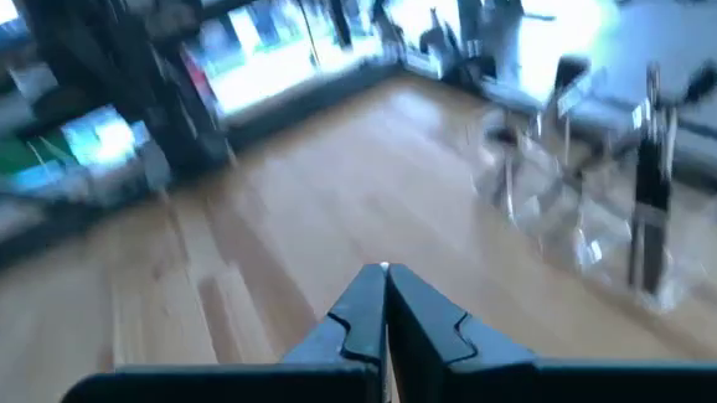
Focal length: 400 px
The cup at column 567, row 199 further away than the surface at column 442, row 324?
yes
